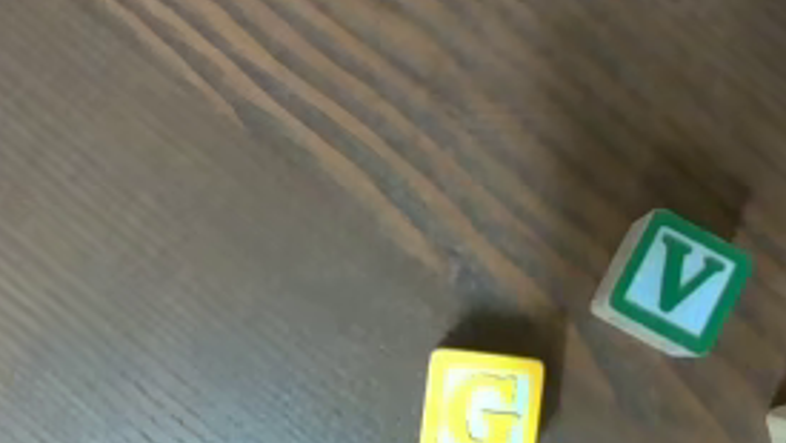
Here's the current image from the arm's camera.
The estimated depth of the yellow block at (481, 418) from the camera is 0.243 meters.
A gripper closing on the green-lettered block at (678, 275) needs an opening of about 0.033 meters.
From where the picture was taken, the green-lettered block at (678, 275) is about 0.246 meters away.
